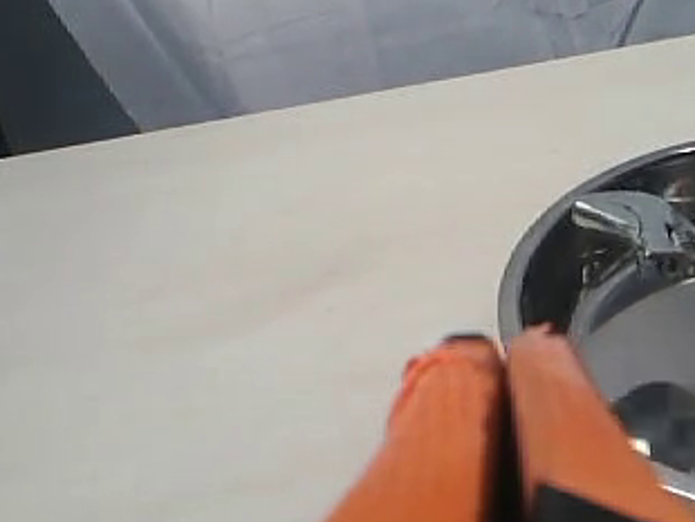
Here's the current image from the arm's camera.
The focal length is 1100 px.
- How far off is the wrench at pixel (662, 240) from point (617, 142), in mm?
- ~172 millimetres
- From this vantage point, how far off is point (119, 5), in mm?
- I'd estimate 809 millimetres.
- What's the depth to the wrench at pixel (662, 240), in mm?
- 449 millimetres or so.
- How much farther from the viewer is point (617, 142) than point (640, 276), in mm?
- It's 131 millimetres farther away.
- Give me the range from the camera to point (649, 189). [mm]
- Estimated at 503 millimetres.
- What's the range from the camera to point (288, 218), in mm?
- About 616 millimetres.
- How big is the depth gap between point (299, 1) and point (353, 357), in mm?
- 291 millimetres, approximately.
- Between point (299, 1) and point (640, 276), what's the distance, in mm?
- Somewhere around 402 millimetres.
